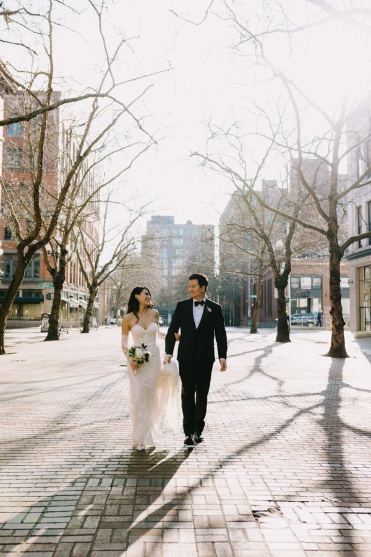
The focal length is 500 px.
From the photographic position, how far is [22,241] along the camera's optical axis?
17.7 m

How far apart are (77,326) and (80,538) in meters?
63.9

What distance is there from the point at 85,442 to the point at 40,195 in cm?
1925

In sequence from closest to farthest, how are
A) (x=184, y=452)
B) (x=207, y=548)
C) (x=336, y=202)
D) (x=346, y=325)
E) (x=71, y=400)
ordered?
(x=207, y=548)
(x=184, y=452)
(x=71, y=400)
(x=336, y=202)
(x=346, y=325)

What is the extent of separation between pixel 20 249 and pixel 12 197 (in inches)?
358

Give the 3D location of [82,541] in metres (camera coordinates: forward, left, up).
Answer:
(3.28, 0.67, -1.72)

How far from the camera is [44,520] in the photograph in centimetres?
361

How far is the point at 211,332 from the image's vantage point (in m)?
5.80

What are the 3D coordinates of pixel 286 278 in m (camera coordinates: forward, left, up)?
(24.91, -5.03, 0.02)

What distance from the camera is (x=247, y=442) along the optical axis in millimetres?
5855

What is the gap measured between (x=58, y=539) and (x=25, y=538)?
0.22m

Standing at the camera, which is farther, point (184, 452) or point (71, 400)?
point (71, 400)

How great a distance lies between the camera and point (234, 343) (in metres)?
25.1

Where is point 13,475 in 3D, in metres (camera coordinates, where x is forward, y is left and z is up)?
(4.64, 1.59, -1.82)

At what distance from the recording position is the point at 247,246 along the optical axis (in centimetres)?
5172

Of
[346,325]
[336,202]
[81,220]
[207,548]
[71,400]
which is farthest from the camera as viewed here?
[346,325]

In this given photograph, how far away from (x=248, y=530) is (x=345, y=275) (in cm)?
6128

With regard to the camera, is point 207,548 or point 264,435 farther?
point 264,435

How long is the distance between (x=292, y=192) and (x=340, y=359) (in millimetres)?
13739

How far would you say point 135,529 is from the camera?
11.3ft

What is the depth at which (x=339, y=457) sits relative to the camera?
527 cm

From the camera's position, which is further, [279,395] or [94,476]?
[279,395]

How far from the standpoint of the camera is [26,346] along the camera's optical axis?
23469mm
